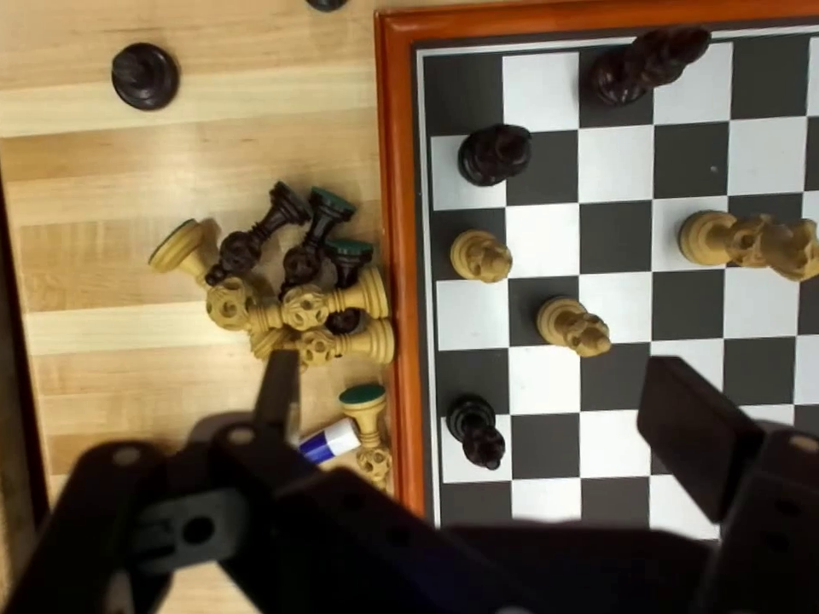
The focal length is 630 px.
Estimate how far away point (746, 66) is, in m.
0.328
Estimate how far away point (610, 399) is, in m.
0.356
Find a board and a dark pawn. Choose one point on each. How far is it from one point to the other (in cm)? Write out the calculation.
Board: pixel (769, 137), depth ≈ 33.3 cm
Dark pawn: pixel (496, 150), depth ≈ 27.2 cm
Offset in the image plane ≈ 16.0 cm
Depth offset = 33.3 - 27.2 = 6.1 cm
Total distance = sqrt(offset in the image plane^2 + depth offset^2) = sqrt(16.0^2 + 6.1^2) = 17.1 cm
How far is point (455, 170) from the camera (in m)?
0.341
